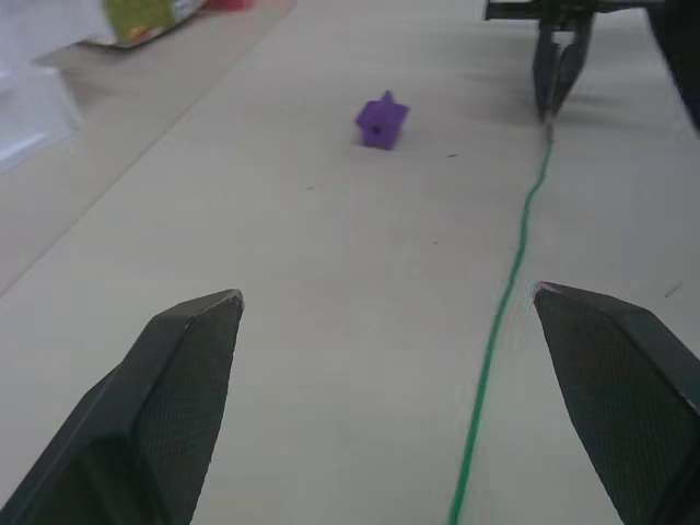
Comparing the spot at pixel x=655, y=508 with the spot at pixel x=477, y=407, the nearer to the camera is the spot at pixel x=655, y=508.
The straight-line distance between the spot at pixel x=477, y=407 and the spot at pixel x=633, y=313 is 11 centimetres.
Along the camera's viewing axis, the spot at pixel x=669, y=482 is 6 centimetres out.
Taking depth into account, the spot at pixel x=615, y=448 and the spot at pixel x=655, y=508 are 1 centimetre apart.
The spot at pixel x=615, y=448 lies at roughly 7 centimetres from the camera.
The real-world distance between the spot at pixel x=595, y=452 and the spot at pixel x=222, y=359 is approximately 7 centimetres.
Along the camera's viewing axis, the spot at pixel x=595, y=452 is 8 centimetres out.
